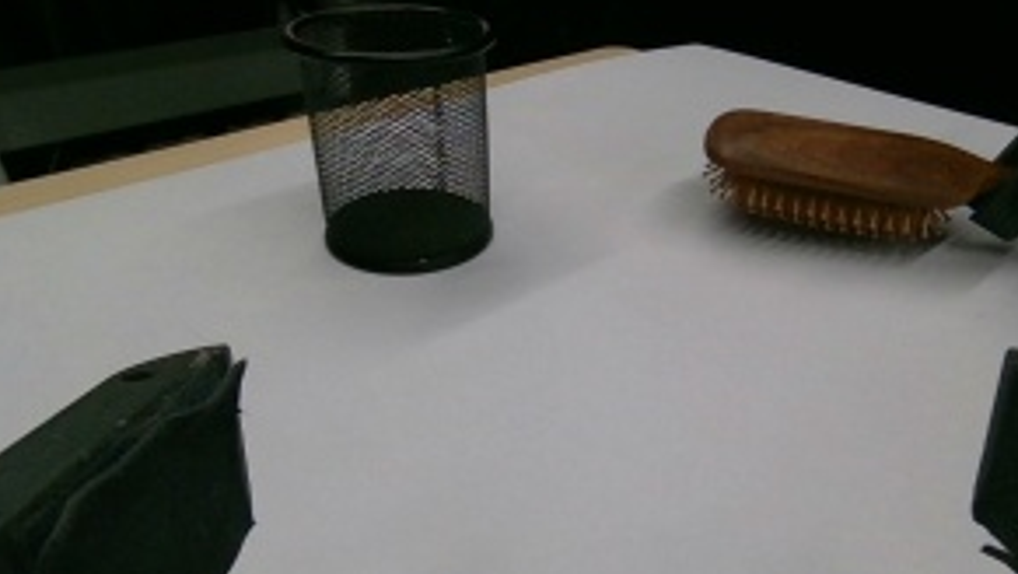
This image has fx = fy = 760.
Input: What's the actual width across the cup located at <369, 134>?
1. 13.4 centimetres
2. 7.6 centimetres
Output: 2. 7.6 centimetres
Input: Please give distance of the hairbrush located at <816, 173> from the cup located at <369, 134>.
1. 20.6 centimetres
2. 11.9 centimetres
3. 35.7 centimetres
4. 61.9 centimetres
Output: 1. 20.6 centimetres
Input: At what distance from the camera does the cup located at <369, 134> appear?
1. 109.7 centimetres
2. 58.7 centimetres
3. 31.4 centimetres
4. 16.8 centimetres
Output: 3. 31.4 centimetres
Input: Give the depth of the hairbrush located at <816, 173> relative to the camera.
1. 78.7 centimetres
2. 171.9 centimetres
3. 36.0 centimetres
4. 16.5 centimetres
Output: 3. 36.0 centimetres
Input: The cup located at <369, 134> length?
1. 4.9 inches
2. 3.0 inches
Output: 1. 4.9 inches
